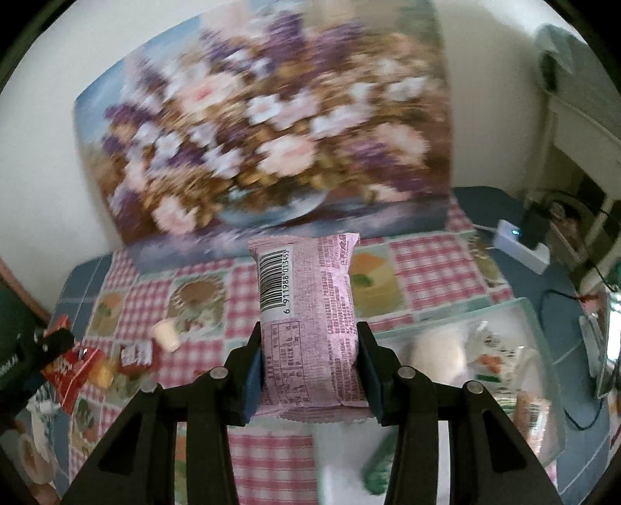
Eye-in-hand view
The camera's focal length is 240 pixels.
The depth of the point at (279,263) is 0.113 m.
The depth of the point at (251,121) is 0.264 m.
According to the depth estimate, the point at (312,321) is 0.095 m from the camera.
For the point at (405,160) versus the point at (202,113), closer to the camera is the point at (202,113).
